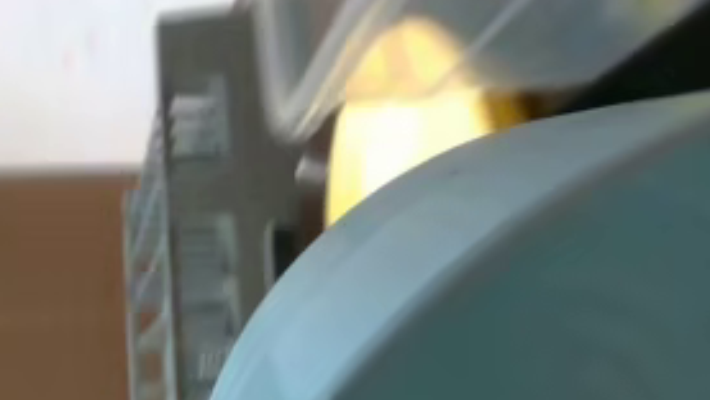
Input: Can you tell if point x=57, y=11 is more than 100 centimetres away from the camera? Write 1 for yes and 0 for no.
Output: 0
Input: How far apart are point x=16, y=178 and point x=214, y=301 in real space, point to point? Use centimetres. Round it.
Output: About 80 centimetres
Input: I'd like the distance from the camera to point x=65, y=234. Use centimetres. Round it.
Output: About 118 centimetres
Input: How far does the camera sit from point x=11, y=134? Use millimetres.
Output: About 1041 millimetres
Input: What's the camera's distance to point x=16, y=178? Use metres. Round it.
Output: About 1.19 metres
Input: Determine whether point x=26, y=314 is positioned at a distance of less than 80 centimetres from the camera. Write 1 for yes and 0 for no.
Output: 0
